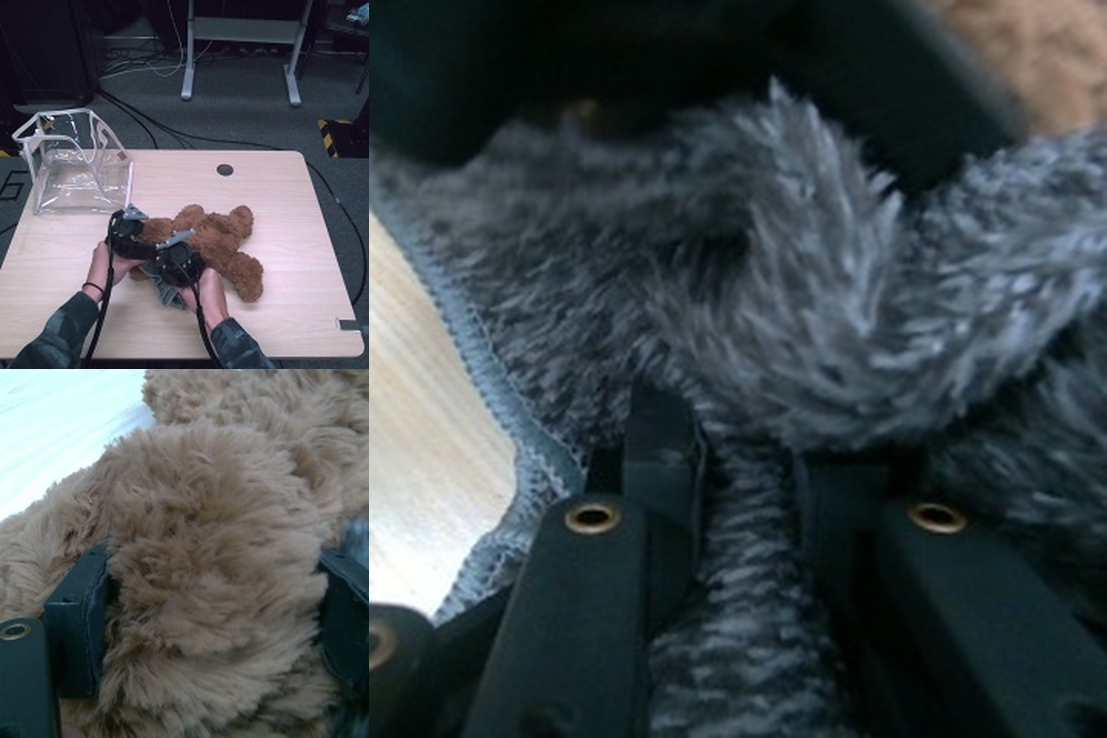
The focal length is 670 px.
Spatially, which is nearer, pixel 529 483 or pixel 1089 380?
pixel 1089 380

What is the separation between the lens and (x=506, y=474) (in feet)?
0.50

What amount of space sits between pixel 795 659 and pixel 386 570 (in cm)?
11.2

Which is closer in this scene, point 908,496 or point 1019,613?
point 1019,613

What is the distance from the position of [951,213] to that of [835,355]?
0.062 ft

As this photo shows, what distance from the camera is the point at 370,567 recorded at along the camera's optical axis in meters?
0.14

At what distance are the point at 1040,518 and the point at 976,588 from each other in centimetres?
1.7

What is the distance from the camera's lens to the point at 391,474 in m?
0.15

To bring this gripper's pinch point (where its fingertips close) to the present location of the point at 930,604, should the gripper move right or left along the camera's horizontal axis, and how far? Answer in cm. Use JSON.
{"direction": "right", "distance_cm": 2.0}

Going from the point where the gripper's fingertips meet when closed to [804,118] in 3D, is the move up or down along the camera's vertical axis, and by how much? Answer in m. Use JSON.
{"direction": "up", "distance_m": 0.032}

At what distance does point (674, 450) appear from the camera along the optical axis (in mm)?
78

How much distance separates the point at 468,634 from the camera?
64mm

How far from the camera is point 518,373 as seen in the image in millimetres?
91

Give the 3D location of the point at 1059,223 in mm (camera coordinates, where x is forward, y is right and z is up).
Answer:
(70, 32, 15)

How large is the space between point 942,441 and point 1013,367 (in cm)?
1.3

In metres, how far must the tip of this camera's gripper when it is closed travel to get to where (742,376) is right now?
0.03

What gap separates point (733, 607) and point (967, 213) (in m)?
0.05

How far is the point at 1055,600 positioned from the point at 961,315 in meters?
0.03

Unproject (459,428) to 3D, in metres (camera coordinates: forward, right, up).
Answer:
(0.157, -0.068, -0.015)

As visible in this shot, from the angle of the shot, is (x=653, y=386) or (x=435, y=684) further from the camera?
(x=653, y=386)

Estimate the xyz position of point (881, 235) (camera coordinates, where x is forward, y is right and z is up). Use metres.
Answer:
(0.071, 0.015, 0.014)

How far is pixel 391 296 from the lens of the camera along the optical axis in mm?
168

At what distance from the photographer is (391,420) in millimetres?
156

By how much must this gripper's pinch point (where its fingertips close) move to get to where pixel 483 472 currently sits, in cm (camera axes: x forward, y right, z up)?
(4.0, -5.7, -1.8)

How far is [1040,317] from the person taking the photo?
0.07 meters
